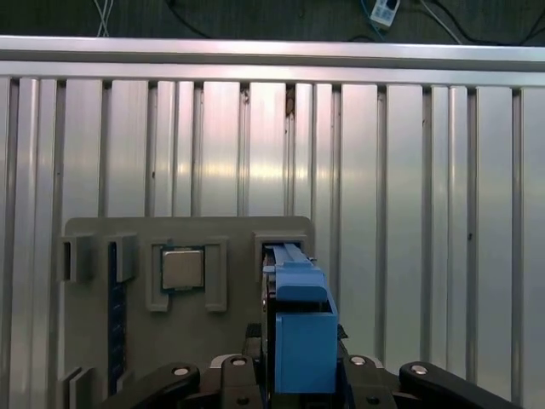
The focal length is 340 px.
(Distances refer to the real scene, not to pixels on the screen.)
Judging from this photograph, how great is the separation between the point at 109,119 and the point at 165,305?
0.551 feet

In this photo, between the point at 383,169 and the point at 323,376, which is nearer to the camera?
the point at 323,376

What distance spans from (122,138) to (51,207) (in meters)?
0.085

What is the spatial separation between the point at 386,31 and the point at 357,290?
1.144 metres

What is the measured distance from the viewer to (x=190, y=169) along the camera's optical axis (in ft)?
0.956

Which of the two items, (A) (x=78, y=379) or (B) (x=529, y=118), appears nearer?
(A) (x=78, y=379)

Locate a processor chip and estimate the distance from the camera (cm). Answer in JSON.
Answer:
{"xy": [182, 268], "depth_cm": 27.2}

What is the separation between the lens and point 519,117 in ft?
0.978

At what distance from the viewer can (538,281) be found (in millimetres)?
292

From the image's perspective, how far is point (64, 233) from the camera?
281 mm

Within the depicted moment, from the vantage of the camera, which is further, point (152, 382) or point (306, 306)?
point (306, 306)

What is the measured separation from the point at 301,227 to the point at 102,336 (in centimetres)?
18.7

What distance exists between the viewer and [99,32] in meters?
1.145

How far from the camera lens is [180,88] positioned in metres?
0.293

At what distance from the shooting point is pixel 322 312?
11.9cm

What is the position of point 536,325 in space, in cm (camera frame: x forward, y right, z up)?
(29.1, 23.2, -10.2)

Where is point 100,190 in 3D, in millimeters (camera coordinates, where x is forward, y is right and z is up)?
(292, -148, 16)

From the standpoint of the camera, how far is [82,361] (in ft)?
0.908
